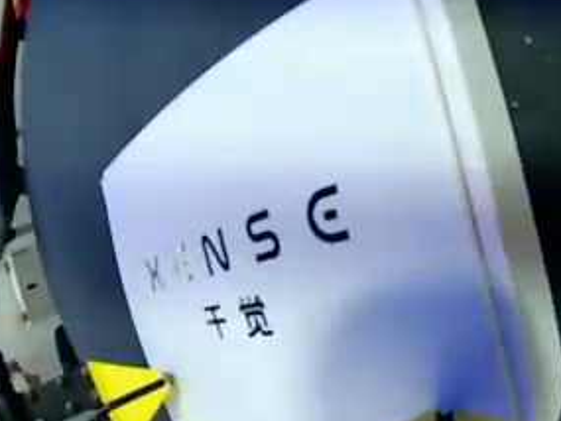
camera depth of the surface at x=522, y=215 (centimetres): 9.4
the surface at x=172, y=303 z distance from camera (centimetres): 17.3
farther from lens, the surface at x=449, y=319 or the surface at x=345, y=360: surface at x=345, y=360
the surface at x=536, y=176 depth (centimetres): 10.7
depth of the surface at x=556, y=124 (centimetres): 10.0
